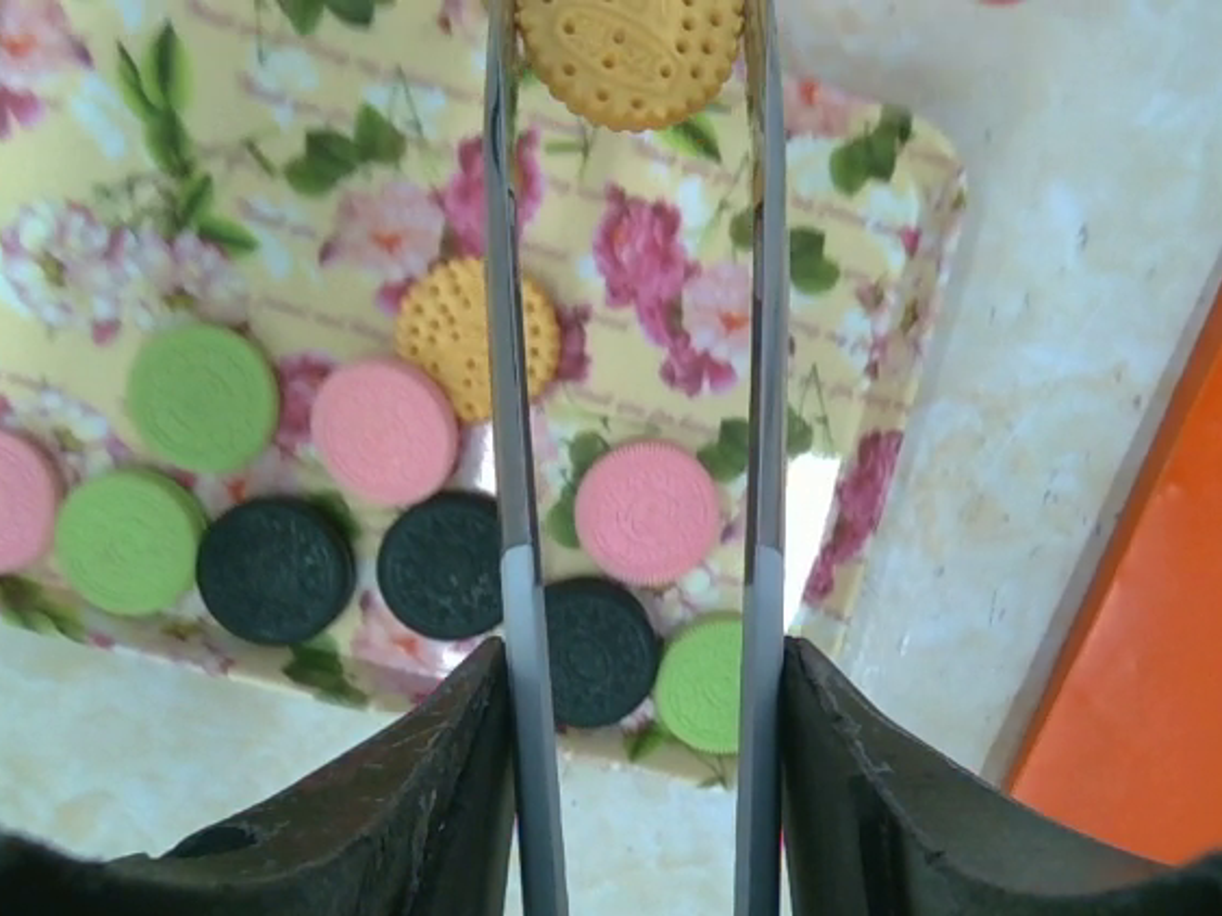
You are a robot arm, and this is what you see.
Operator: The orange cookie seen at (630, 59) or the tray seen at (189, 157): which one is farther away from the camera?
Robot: The tray.
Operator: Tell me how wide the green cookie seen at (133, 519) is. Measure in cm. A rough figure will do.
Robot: Around 4 centimetres.
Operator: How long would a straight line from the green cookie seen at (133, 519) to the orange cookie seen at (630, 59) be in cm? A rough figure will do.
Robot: Around 22 centimetres.
